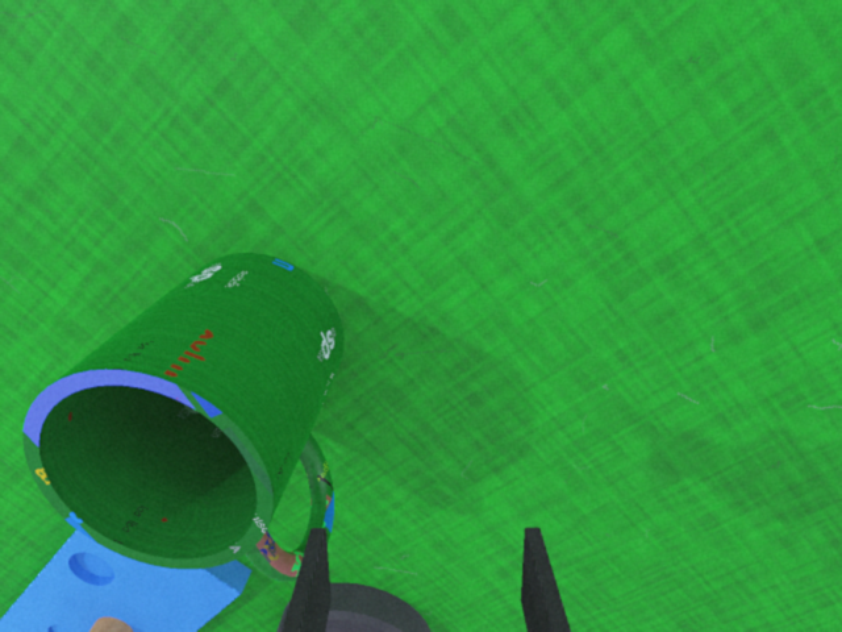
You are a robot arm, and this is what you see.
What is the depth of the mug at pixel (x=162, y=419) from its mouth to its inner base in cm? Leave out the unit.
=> 8.4
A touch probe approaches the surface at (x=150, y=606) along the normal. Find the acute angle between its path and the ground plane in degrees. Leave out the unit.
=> 90
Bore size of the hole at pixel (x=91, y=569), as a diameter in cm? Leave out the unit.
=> 2.6
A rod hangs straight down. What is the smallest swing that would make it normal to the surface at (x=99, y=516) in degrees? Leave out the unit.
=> 90
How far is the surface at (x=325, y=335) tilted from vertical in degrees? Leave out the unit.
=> 1
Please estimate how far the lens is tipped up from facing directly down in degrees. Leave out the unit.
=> 27
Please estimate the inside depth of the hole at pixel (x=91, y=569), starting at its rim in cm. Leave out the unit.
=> 0.6
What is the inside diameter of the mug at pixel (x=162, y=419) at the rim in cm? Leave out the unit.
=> 6.5
